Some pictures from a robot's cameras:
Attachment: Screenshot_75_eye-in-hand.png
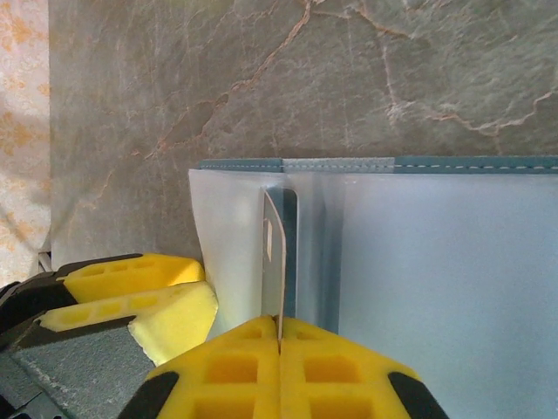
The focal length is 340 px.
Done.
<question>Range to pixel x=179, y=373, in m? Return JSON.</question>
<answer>{"result_m": 0.064}</answer>
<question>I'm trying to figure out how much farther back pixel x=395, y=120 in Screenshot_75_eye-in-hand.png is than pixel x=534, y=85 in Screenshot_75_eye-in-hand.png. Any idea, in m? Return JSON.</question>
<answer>{"result_m": 0.024}</answer>
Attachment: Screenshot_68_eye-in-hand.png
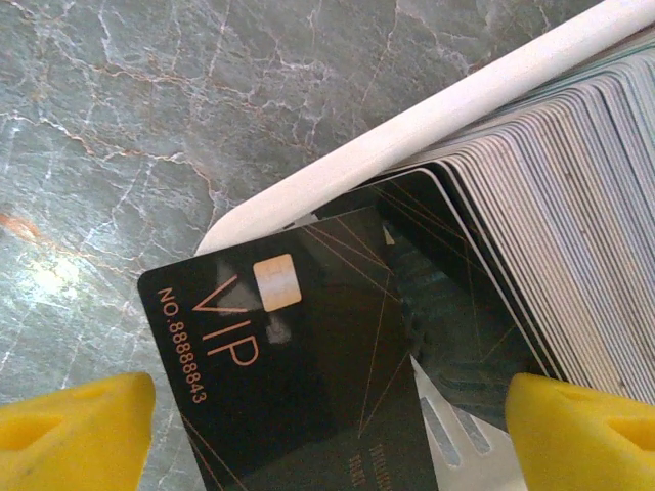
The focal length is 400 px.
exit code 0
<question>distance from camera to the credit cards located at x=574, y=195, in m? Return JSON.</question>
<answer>{"result_m": 0.072}</answer>
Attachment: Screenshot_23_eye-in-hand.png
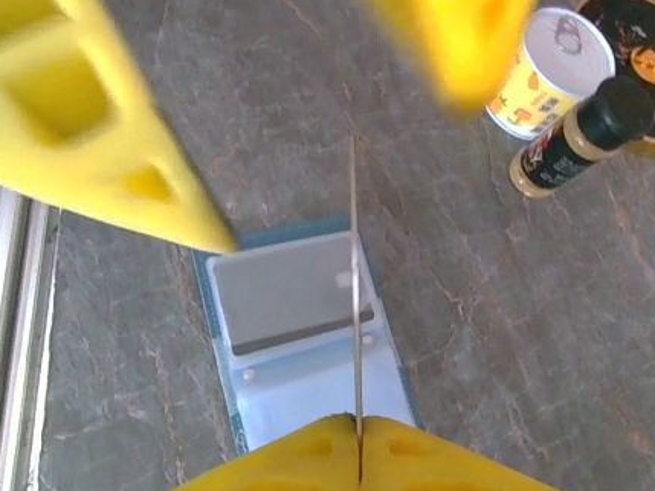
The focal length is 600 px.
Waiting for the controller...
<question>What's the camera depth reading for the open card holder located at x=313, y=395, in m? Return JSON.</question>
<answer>{"result_m": 0.337}</answer>
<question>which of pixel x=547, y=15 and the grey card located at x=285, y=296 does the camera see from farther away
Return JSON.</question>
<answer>{"result": "pixel x=547, y=15"}</answer>
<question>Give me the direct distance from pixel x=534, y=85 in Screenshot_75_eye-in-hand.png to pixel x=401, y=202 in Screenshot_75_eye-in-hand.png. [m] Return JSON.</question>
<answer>{"result_m": 0.038}</answer>
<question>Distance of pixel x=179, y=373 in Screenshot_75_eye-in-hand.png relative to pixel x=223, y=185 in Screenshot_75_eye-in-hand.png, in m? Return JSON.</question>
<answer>{"result_m": 0.092}</answer>
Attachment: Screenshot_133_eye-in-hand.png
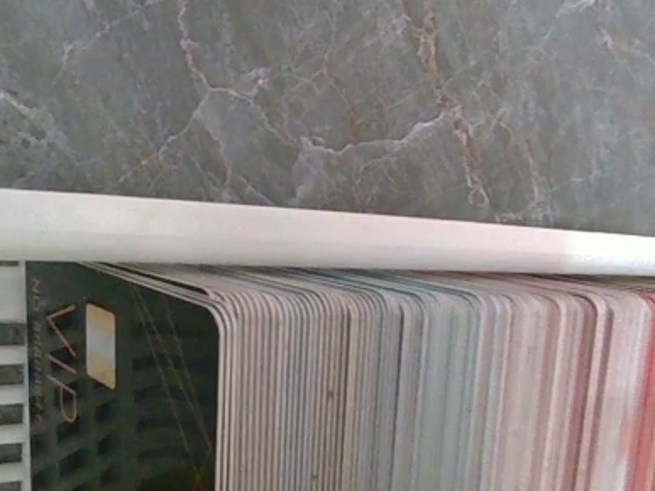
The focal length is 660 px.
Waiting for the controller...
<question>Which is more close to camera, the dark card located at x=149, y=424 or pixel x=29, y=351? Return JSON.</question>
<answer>{"result": "dark card located at x=149, y=424"}</answer>
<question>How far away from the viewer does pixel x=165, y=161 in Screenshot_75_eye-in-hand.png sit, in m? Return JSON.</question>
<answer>{"result_m": 0.203}</answer>
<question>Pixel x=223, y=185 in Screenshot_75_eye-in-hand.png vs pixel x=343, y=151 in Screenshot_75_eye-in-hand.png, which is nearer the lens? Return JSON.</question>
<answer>{"result": "pixel x=343, y=151 in Screenshot_75_eye-in-hand.png"}</answer>
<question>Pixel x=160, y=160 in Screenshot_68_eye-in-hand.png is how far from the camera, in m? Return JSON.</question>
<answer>{"result_m": 0.117}</answer>
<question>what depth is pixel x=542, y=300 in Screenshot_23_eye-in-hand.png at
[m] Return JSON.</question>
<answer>{"result_m": 0.403}</answer>
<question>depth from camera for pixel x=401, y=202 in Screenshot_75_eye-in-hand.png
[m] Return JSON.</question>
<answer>{"result_m": 0.089}</answer>
